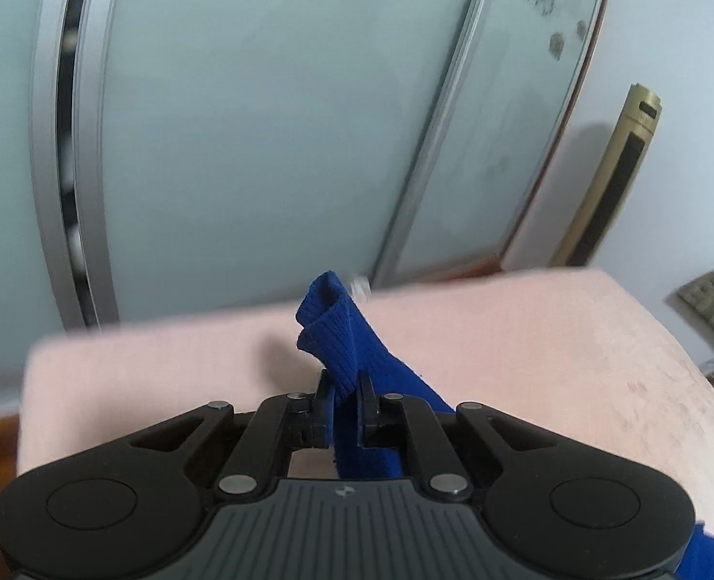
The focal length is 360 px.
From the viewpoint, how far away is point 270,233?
0.705 meters

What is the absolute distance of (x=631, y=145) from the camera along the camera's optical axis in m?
0.805

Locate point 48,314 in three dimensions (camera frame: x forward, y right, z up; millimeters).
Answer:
(474, -560, -45)

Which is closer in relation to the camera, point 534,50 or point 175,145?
point 175,145

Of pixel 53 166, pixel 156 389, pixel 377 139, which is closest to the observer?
pixel 156 389

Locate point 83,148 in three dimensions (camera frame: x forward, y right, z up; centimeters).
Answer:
(37.1, -38.4, 20.2)

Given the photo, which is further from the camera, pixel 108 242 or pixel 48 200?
pixel 108 242

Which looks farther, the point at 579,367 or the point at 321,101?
the point at 321,101

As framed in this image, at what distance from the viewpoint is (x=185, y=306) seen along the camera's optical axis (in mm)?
676

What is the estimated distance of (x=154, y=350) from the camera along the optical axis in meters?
0.205

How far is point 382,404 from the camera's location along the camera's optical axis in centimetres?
10.3

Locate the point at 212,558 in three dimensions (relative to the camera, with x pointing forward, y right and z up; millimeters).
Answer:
(39, -21, -40)

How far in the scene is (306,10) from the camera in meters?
0.443

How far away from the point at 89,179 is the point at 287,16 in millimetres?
391

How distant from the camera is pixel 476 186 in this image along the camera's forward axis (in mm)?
1017

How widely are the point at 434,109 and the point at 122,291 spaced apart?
0.753m

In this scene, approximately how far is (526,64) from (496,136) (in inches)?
9.86

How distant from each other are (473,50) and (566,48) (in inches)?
23.46

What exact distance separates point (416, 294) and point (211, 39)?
453 millimetres

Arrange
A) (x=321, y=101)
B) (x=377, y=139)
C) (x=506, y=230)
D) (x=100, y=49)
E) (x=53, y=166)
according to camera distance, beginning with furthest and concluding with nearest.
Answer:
(x=506, y=230) > (x=377, y=139) > (x=321, y=101) > (x=53, y=166) > (x=100, y=49)

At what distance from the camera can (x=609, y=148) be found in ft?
2.877

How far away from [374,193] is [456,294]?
1.664ft

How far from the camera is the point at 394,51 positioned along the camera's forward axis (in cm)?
58.5
